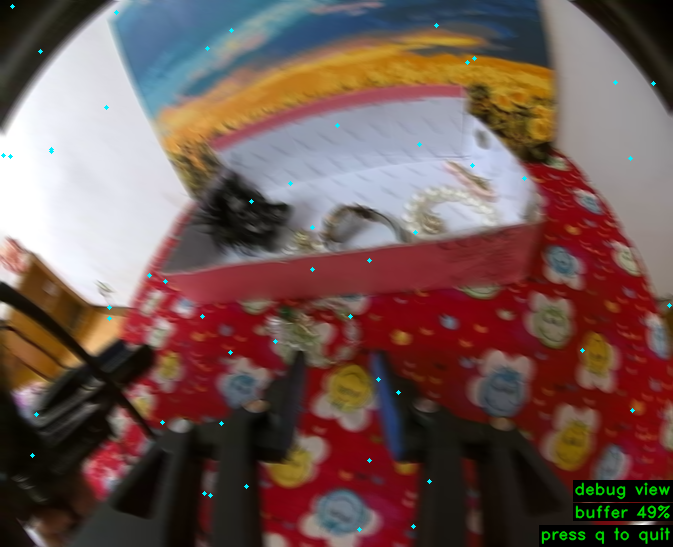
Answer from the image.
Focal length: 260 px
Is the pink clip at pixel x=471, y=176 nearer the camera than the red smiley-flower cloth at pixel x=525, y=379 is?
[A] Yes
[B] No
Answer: [B]
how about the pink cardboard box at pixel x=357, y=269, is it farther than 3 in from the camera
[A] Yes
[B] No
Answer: [A]
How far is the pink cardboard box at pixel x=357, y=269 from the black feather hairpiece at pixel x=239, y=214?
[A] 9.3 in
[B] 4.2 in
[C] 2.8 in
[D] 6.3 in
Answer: [B]
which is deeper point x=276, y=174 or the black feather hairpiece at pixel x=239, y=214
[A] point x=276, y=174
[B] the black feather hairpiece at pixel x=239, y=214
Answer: [A]
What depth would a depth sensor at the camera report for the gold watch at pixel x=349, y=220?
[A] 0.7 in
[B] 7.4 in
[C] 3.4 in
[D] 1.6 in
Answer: [B]
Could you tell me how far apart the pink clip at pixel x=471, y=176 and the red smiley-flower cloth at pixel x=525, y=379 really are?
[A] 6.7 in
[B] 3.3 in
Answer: [A]
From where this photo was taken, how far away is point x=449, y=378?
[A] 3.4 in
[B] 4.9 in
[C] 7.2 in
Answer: [B]
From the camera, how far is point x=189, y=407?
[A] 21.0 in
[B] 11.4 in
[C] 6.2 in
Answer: [C]
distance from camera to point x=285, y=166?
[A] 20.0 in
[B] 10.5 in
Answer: [B]
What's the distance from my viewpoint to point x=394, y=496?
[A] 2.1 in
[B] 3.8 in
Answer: [B]
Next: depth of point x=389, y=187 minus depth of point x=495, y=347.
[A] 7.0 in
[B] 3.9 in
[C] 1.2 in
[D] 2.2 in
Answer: [B]
